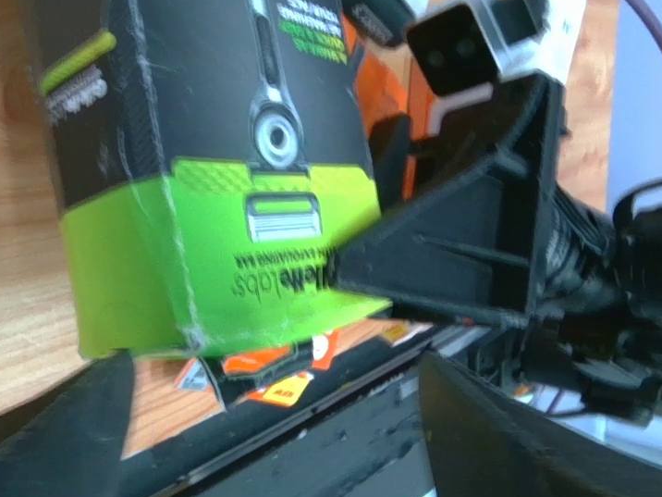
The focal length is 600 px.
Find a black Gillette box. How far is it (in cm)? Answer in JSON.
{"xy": [214, 184], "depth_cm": 16.5}
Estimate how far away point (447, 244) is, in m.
0.22
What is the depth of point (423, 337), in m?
0.47
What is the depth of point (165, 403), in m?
0.30
